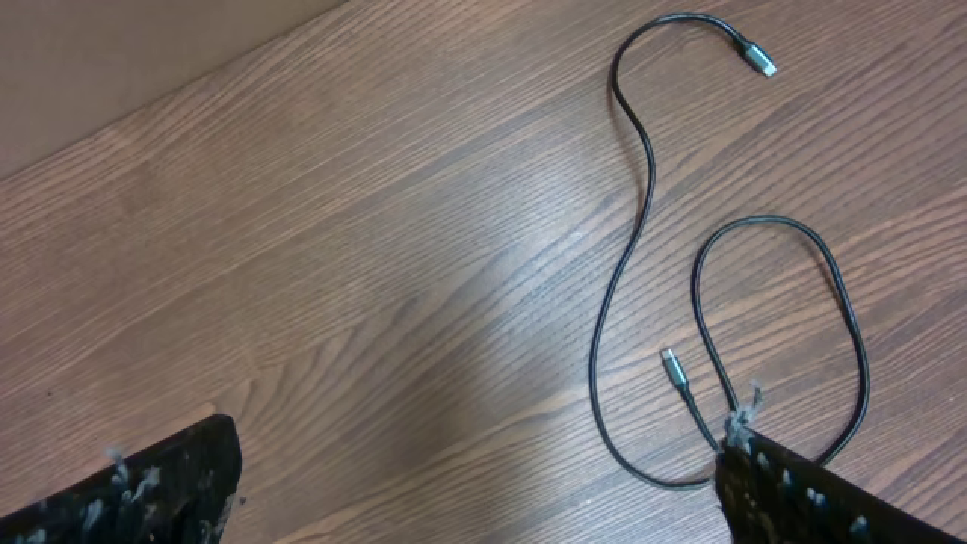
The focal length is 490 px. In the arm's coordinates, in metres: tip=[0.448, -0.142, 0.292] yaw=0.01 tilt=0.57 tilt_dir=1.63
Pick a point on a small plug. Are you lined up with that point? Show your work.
Small plug: at (753, 55)
Spot straight below the gripper: (495, 358)
Error right in the image: about 0.207 m
Error up in the image: about 0.245 m
Image right, in the arm's axes = (cos(yaw), sin(yaw)) = (cos(0.01), sin(0.01)) = (1.000, 0.010)
Image up, in the arm's axes = (-sin(yaw), cos(yaw)) = (-0.010, 1.000)
Move = error right * image right + error up * image up = 0.207 * (1.000, 0.010) + 0.245 * (-0.010, 1.000) = (0.205, 0.247) m
New position = tip + move = (0.448, -0.142) + (0.205, 0.247) = (0.653, 0.105) m
Length of the move = sqrt(0.205^2 + 0.247^2) = 0.321 m
Lined up (within 0.02 m)? 0.321 >= 0.02, so no
